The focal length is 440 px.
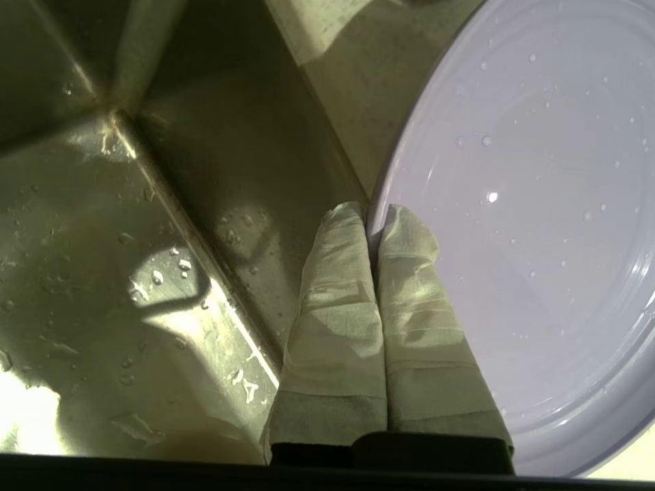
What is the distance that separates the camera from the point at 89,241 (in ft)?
1.028

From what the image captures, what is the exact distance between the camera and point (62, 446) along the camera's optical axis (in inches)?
11.83

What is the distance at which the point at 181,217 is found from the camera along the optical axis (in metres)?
0.335

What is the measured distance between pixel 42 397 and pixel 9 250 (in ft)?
0.337

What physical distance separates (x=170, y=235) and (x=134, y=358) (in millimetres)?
95

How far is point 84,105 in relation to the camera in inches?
12.25

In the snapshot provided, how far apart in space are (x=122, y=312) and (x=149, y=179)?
10.0 centimetres

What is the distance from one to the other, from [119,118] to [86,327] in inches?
6.00

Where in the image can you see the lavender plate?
(568, 205)

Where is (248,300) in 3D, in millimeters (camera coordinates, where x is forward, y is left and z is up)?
(354, 65, -45)

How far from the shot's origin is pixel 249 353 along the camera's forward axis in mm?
356

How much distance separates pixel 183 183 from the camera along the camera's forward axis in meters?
0.333

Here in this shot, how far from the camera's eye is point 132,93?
312mm

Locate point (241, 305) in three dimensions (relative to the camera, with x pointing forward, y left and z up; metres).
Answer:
(0.353, 0.069, -0.048)

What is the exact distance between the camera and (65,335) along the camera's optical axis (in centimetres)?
30.3
